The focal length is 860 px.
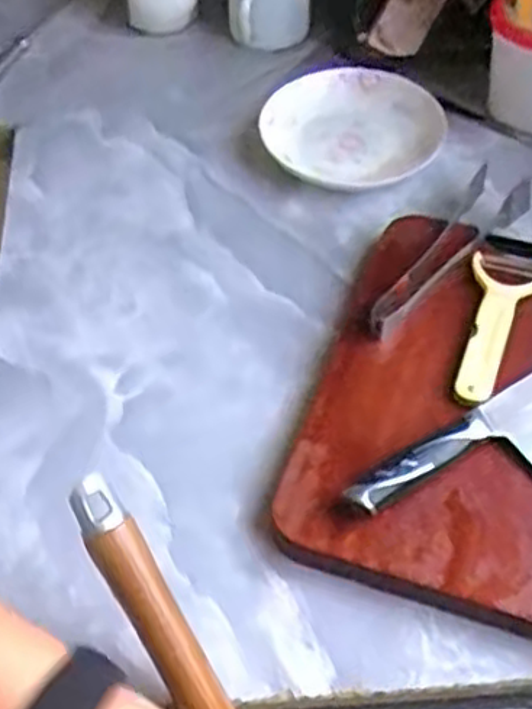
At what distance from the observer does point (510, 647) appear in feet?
1.793

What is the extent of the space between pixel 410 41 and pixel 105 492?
2.109 ft

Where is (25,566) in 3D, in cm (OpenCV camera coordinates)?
(-16.9, 14.9, 59.2)

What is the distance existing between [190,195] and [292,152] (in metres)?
0.105

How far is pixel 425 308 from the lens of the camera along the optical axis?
0.690m

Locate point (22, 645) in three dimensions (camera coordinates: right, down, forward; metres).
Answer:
(-0.097, 0.116, 0.333)

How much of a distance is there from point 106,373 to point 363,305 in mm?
215

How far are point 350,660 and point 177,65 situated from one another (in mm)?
691

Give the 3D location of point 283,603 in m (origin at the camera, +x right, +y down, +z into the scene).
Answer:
(0.012, 0.165, 0.564)

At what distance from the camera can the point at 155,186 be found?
843 millimetres

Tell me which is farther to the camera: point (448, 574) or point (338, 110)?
point (338, 110)

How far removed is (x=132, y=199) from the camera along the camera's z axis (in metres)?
0.834

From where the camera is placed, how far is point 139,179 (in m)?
0.849

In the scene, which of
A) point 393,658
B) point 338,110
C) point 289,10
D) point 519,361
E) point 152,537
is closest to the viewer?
point 393,658

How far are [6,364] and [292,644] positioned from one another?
335 millimetres

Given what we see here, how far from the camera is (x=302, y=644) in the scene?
21.47 inches

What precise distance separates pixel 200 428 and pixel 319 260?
0.203 metres

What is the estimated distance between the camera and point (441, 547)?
1.857 feet

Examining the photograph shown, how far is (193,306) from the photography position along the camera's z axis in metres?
0.743

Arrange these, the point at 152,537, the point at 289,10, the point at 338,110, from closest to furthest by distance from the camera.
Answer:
the point at 152,537 → the point at 338,110 → the point at 289,10

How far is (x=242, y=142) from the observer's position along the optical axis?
2.958 ft

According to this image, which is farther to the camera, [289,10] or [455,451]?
[289,10]

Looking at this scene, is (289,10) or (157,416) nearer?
(157,416)
